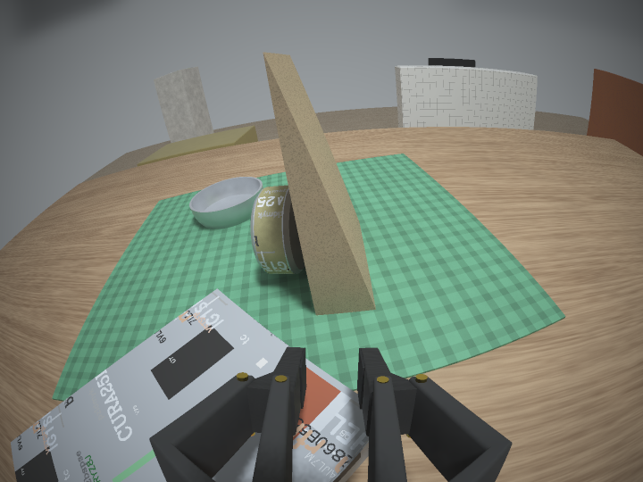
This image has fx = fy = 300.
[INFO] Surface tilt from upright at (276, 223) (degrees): 40°
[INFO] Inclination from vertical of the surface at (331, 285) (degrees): 0°
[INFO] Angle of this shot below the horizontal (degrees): 35°
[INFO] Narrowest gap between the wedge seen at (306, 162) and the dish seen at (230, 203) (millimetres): 95 mm
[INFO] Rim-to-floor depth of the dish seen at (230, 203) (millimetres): 27 mm
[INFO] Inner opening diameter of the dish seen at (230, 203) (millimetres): 106 mm
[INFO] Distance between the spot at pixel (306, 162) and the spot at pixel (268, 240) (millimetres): 94 mm
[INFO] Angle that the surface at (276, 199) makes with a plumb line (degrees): 72°
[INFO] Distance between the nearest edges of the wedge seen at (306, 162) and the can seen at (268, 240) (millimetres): 4 mm
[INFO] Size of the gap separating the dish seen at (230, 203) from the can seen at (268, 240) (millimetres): 79 mm
